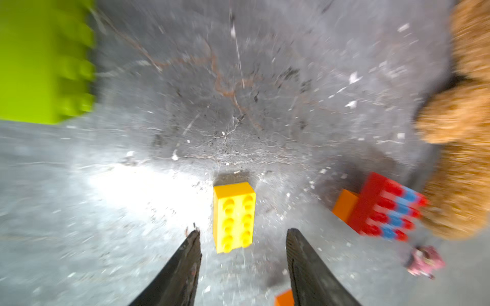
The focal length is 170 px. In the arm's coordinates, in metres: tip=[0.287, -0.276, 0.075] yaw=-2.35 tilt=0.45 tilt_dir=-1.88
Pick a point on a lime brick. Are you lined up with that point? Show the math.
Lime brick: pixel (45, 60)
Going straight down, the gripper lands at: (223, 201)
Gap right in the picture ≈ -0.077 m
Gap up in the picture ≈ 0.087 m
Picture right, in the arm's axes = (cos(yaw), sin(yaw)) = (cos(-2.35), sin(-2.35)) = (-0.703, -0.711)
Picture up, in the arm's axes = (-sin(yaw), cos(yaw)) = (0.711, -0.703)
Move = gap right * picture right + gap up * picture up = -0.077 * (-0.703, -0.711) + 0.087 * (0.711, -0.703) = (0.116, -0.006) m
New position = tip + move = (0.287, -0.276) + (0.116, -0.006) = (0.403, -0.282) m
Distance to move = sqrt(0.116^2 + (-0.006)^2) = 0.116 m
Lined up (within 0.02 m)? 0.116 >= 0.02, so no
